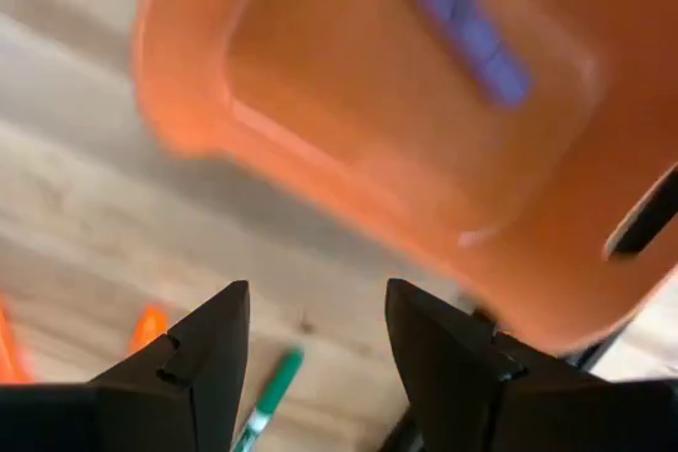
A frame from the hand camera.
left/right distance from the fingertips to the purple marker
For the fingers to line up with the purple marker, the hand should shift 0.08 m right.

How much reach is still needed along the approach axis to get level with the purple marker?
Measured along the approach axis, the fingertips are short of the purple marker by 0.10 m.

